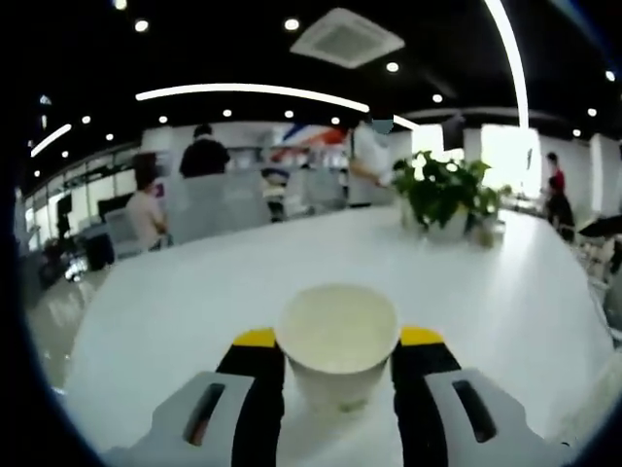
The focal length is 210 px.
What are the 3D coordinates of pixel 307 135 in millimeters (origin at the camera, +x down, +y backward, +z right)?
(-2832, -5144, -644)

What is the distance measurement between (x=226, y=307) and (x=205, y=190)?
62.8 cm

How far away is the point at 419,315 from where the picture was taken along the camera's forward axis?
28.9cm

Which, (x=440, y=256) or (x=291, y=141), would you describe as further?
(x=291, y=141)

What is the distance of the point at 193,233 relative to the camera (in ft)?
2.33

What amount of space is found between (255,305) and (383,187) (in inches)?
46.67

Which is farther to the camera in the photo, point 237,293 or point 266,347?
point 237,293

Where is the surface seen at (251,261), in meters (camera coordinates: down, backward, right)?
(0.057, -0.511, -0.208)

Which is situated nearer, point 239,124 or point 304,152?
point 239,124

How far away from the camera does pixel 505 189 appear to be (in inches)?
109.95

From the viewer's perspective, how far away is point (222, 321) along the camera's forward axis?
0.918 ft

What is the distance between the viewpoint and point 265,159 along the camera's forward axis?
15.135 feet

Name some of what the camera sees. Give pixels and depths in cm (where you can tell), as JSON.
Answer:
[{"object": "square air-conditioning vent", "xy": [347, 37]}, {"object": "broad white table", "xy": [194, 292], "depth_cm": 35.4}, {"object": "potted green plant", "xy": [442, 190], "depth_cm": 53.7}, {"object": "cup", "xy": [336, 341]}]

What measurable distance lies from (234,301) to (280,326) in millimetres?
302

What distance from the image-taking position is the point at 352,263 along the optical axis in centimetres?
49.0

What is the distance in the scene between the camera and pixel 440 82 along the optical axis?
260.2 cm

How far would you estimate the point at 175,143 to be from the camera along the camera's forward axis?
3.16 meters

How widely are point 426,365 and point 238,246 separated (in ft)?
2.17
